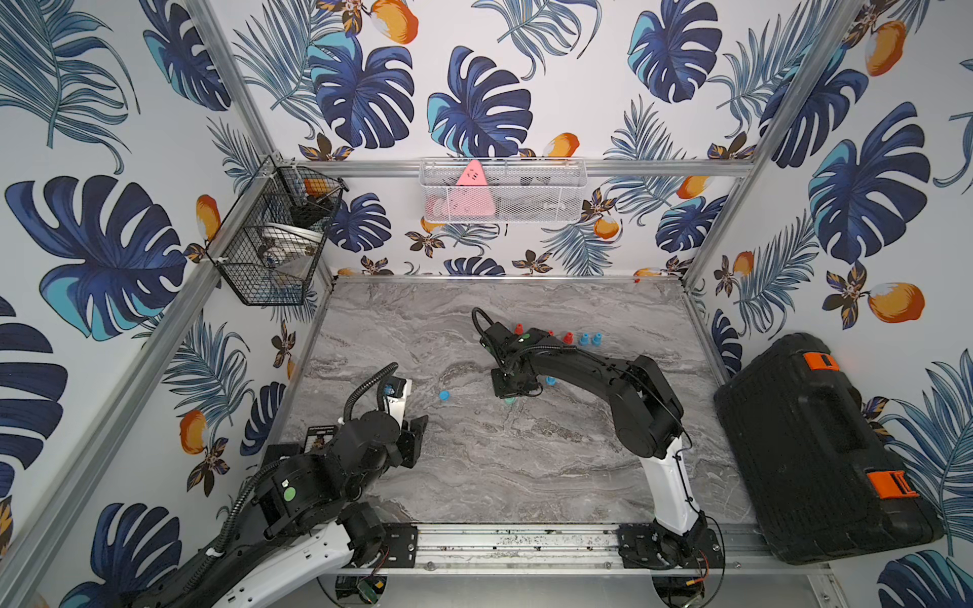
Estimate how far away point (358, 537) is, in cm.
64.4
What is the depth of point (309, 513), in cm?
44.9
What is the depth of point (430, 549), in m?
0.770
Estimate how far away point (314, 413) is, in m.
0.952
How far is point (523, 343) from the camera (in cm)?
72.0
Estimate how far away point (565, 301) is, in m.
1.183
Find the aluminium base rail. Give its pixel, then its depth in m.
(571, 550), 0.769 m
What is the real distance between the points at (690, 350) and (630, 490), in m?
0.454
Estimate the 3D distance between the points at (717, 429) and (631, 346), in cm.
29.0
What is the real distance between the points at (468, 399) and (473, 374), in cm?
7.9
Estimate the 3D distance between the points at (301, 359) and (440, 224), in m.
0.567
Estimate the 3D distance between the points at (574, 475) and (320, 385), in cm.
67.9
